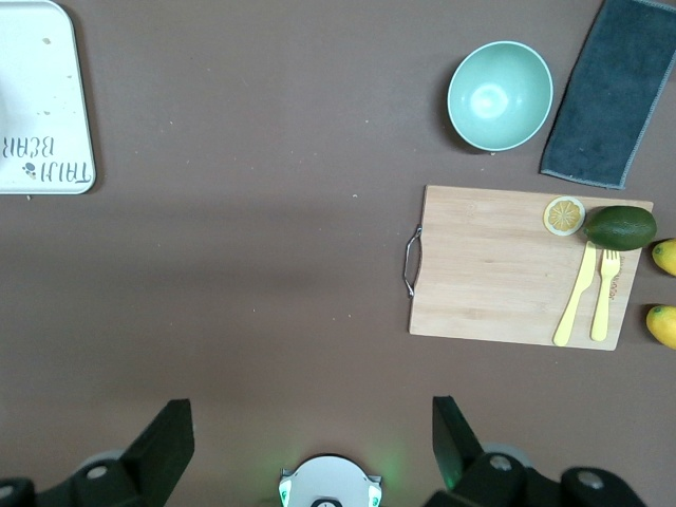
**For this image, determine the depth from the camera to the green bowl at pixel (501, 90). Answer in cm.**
I'd estimate 56.0 cm.

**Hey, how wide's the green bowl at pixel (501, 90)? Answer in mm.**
Close to 131 mm.

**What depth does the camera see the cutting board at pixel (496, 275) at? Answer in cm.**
Around 62.6 cm.

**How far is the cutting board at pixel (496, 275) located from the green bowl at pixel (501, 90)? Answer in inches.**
I get 10.5 in.

